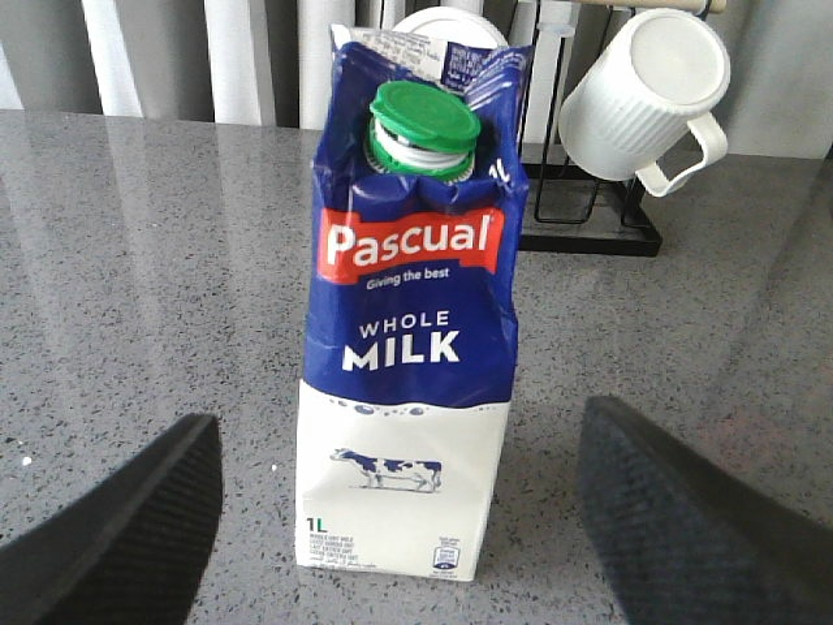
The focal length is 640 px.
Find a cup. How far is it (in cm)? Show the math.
Position in the image: (652, 87)
Edges: (598, 60), (722, 157)
Apparent size = √((722 − 598)² + (157 − 60)²) = 157 px
Physical size ≈ 9.9 cm
Distance from the camera = focal length × physical size ÷ apparent size = 640 × 9.9 ÷ 157 = 40.4 cm
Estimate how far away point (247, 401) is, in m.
0.339
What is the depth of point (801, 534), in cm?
6.9
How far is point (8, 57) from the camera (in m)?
0.590
